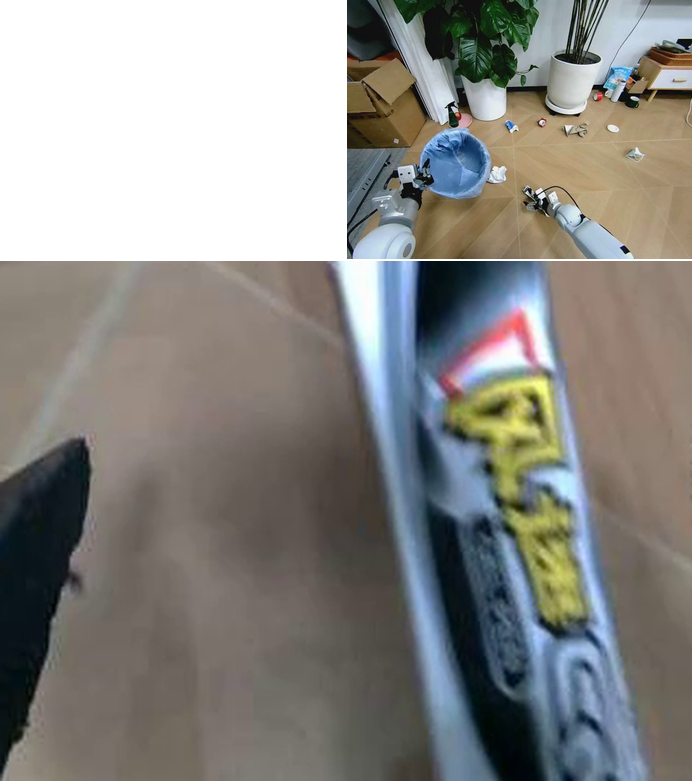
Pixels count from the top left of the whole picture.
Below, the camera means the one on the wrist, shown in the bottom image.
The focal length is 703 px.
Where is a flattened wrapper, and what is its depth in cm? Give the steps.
Location: (499, 515)
Edge pixels: (393, 522), (583, 485)
Size in pixels = sqrt((583 - 393)**2 + (522 - 485)**2) = 194 px
Actual size ~ 3.6 cm
Depth = focal length * actual size / size in pixels = 703 * 3.6 / 194 = 13.0 cm
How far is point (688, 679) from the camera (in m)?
0.15
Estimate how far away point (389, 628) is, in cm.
15.8
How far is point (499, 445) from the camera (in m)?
0.13
